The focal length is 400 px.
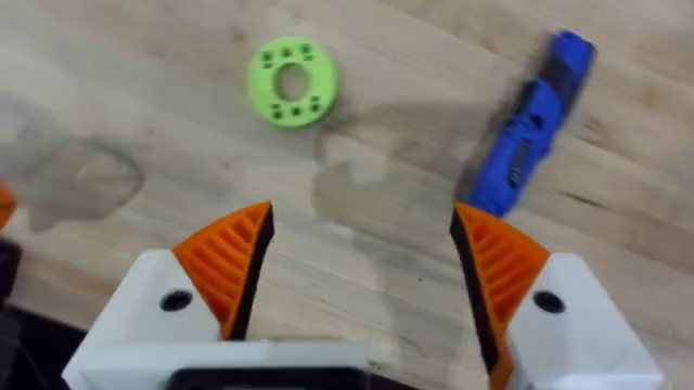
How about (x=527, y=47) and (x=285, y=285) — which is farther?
(x=285, y=285)

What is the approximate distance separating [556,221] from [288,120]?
0.313 metres

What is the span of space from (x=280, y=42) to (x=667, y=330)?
0.544 m

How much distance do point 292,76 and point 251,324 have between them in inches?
11.28

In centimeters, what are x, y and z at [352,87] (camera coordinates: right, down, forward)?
(0.2, -10.7, 41.7)

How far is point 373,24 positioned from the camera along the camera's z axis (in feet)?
1.331

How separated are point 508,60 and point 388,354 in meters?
0.357

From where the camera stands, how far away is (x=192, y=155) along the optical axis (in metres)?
0.430

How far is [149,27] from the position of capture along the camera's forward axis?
407mm

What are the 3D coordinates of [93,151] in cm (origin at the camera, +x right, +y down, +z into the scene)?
(-27.9, -4.1, 42.9)

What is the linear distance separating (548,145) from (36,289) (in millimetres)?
584

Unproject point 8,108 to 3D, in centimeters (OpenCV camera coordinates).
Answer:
(-36.6, -8.6, 42.2)

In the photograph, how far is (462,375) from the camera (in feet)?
1.561

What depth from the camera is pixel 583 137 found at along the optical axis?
0.425m

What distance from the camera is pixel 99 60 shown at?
0.413 metres

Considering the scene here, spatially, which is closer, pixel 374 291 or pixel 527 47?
pixel 527 47

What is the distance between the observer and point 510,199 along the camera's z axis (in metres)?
0.394

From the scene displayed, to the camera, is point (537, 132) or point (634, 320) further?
point (634, 320)

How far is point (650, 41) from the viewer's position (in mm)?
407

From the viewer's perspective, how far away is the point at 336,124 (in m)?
0.424

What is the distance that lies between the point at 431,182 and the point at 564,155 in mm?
146
